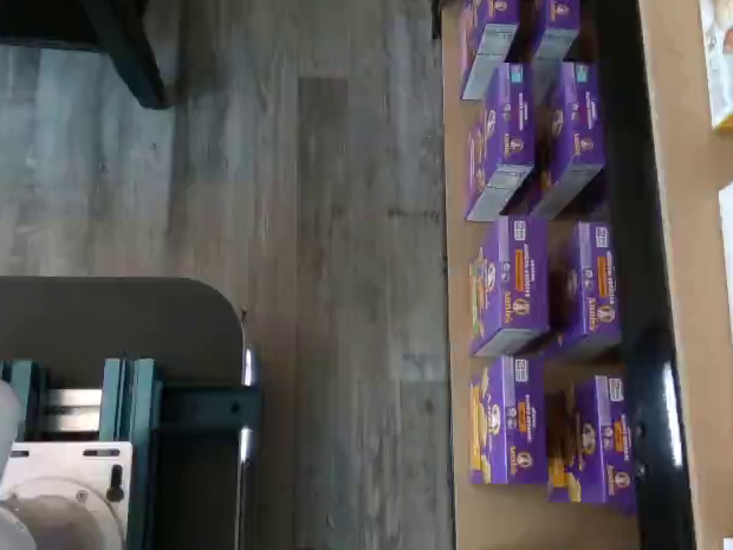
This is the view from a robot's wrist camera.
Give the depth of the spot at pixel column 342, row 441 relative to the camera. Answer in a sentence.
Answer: Measured from the camera, the spot at pixel column 342, row 441 is 101.9 cm away.
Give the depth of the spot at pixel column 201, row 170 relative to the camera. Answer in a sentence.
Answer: Measured from the camera, the spot at pixel column 201, row 170 is 111.7 cm away.
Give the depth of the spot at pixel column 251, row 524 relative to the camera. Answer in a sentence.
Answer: Measured from the camera, the spot at pixel column 251, row 524 is 99.3 cm away.
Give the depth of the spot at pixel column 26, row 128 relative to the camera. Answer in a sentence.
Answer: Measured from the camera, the spot at pixel column 26, row 128 is 112.9 cm away.
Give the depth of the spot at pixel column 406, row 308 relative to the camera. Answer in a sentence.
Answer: Measured from the camera, the spot at pixel column 406, row 308 is 106.7 cm away.
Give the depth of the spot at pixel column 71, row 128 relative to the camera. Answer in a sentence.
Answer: Measured from the camera, the spot at pixel column 71, row 128 is 113.0 cm away.
